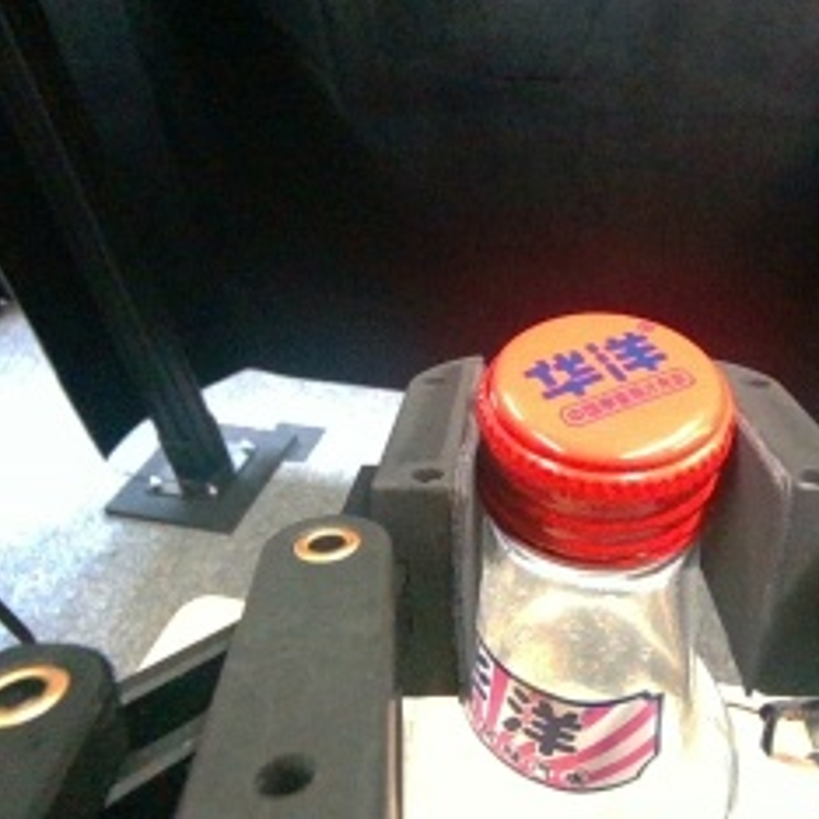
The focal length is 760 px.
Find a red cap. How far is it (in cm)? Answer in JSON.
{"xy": [603, 393], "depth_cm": 9.1}
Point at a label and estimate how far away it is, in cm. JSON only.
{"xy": [572, 743], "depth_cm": 9.6}
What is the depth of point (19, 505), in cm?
158.8
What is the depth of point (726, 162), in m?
1.08
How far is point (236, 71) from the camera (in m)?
1.19
